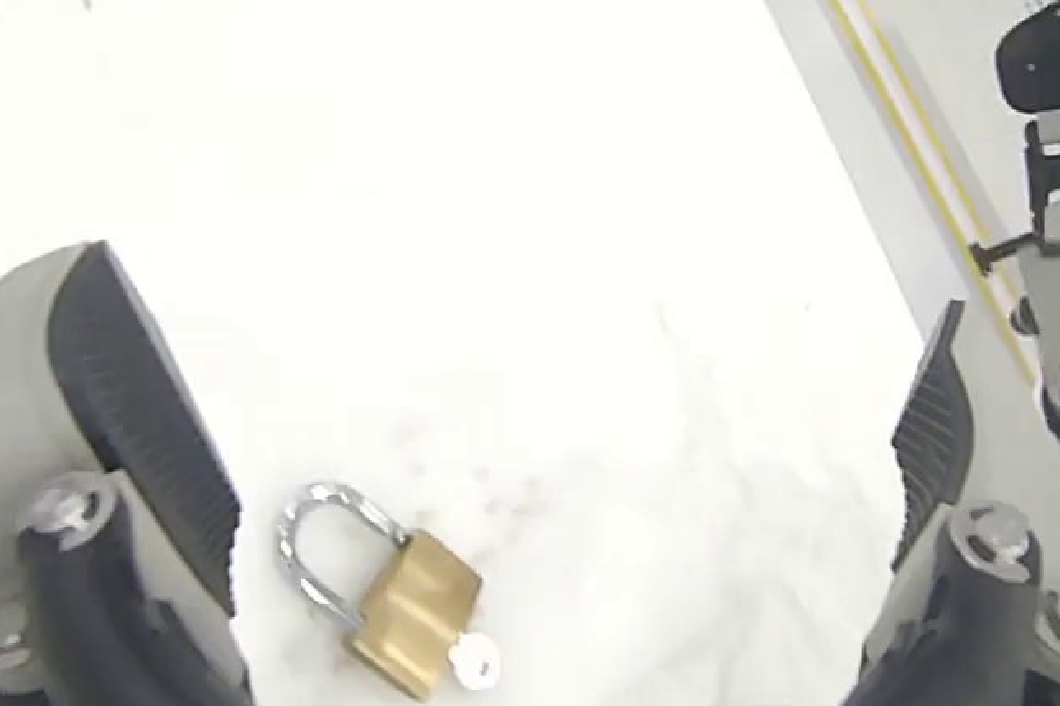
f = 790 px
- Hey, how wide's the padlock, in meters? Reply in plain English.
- To grasp the padlock, the gripper must open about 0.043 m.
